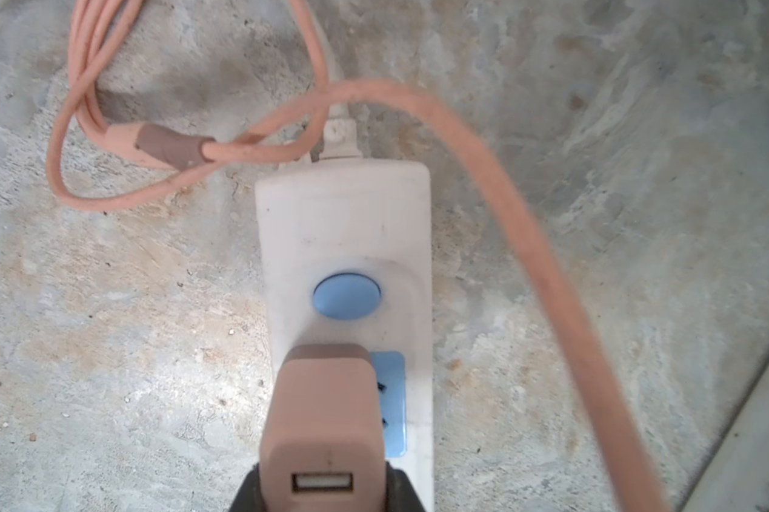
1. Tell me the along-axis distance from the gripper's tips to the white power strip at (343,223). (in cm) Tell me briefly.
That'd be 4.0 centimeters.
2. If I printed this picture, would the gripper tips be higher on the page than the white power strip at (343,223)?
No.
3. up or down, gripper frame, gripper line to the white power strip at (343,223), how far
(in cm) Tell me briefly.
4.6 centimeters up.
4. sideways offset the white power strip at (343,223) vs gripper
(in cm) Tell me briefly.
That's 0.2 centimeters right.
